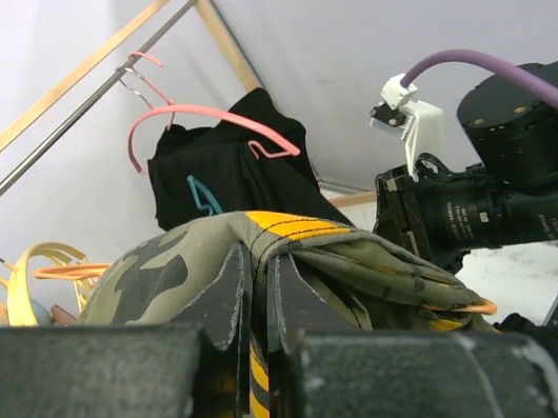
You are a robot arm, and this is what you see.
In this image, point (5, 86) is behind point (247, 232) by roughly 58.1 centimeters.
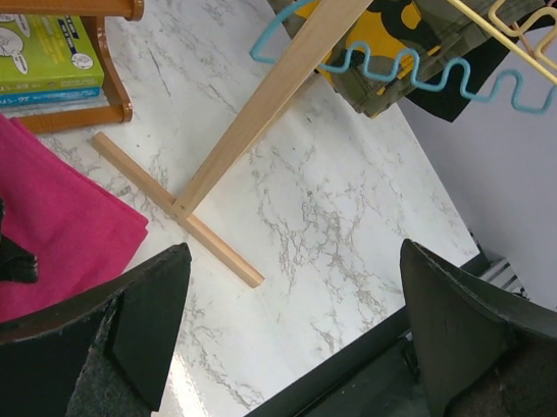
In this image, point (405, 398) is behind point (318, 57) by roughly 29.9 centimeters.
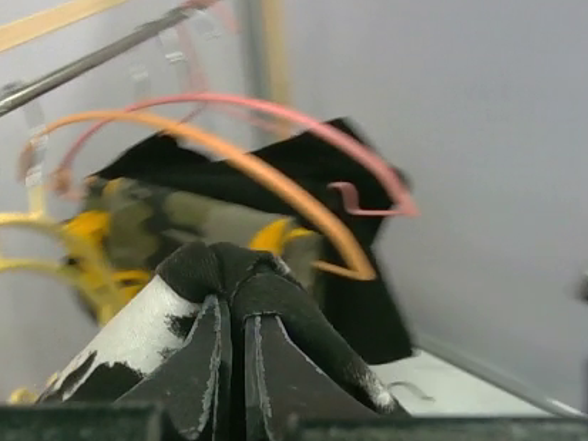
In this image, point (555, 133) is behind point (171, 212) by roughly 14.9 centimeters.
